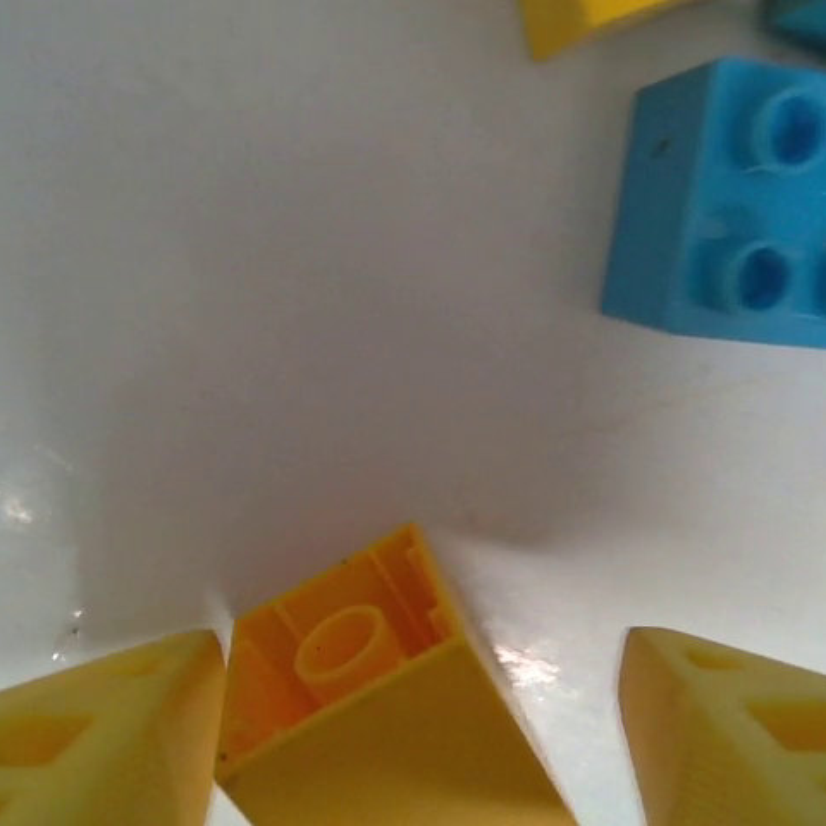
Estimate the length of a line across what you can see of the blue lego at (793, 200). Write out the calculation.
Actual size ~ 3.1 cm
Endpoints: (779, 342), (806, 71)
Size in the image = sqrt((806 - 779)**2 + (342 - 71)**2) = 272 px
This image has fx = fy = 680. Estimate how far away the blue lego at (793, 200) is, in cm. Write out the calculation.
Distance from the camera = focal length * actual size / size in the image = 680 * 3.1 / 272 = 7.8 cm
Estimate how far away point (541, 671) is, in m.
0.115
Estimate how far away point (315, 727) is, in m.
0.073
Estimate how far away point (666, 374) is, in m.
0.104
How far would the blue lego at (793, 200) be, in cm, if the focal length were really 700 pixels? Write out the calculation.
Distance from the camera = focal length * actual size / size in the image = 700 * 3.1 / 272 = 8.0 cm
